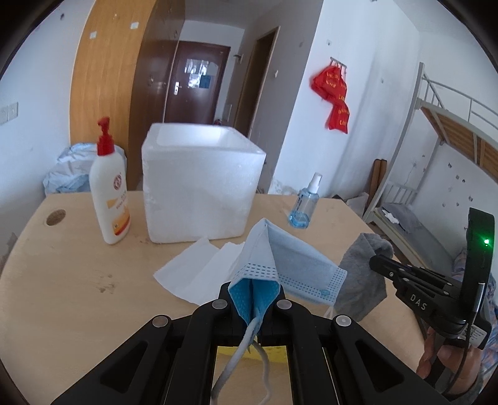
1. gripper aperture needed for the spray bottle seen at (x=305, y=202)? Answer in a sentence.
The real-world width of the spray bottle seen at (x=305, y=202) is close to 4.3 cm.
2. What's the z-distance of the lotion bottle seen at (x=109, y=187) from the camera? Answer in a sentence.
From the lens, the lotion bottle seen at (x=109, y=187) is about 21.4 cm away.
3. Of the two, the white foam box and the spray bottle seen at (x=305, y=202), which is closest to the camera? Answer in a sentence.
For the white foam box versus the spray bottle seen at (x=305, y=202), closer to the camera is the white foam box.
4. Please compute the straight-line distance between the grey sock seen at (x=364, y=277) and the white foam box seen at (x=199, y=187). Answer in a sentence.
The segment joining the grey sock and the white foam box has a length of 24.5 cm.
